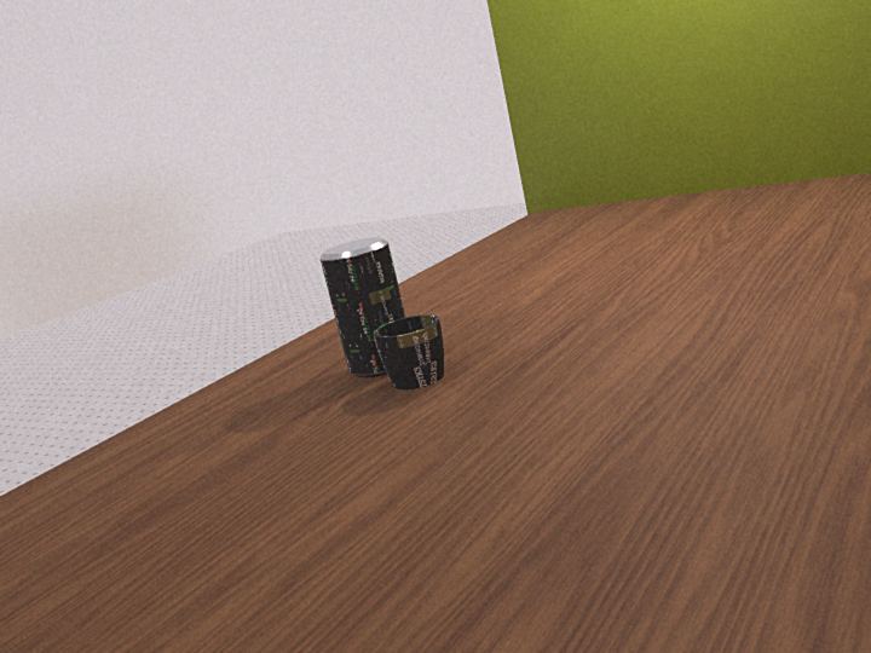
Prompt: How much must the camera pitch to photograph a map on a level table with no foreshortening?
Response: 75°

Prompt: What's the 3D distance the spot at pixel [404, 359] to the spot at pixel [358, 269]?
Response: 10 cm

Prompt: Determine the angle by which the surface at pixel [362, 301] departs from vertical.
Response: 0°

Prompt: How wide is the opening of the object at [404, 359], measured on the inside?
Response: 5 cm

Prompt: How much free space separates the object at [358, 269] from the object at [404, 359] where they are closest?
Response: 1 cm

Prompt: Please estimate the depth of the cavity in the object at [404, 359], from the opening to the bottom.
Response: 5 cm

